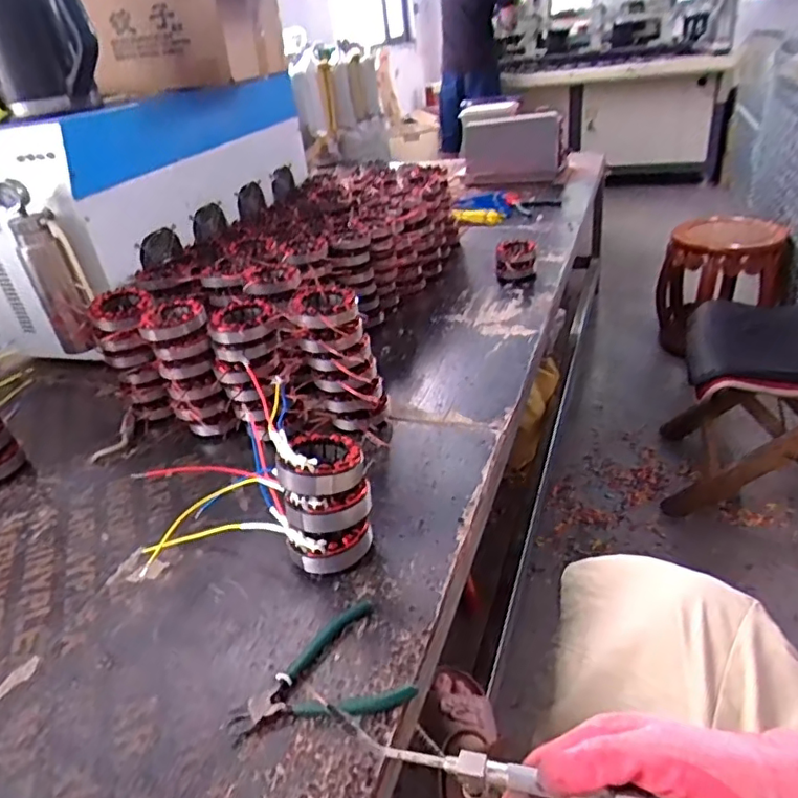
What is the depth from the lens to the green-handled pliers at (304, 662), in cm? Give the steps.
Edge pixels: (370, 602), (238, 740)
Actual size parallel to the image plane ≈ 16.4 cm
Apparent size = sqrt((370 - 238)^2 + (740 - 602)^2) = 191 px
Focal length ≈ 600 px
Distance = focal length * actual size / apparent size = 600 * 16.4 / 191 = 51.5 cm
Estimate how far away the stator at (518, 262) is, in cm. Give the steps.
Edge pixels: (515, 239), (515, 283)
Actual size parallel to the image plane ≈ 9.2 cm
Apparent size = 283 - 239 = 44 px
Distance = focal length * actual size / apparent size = 600 * 9.2 / 44 = 125.5 cm
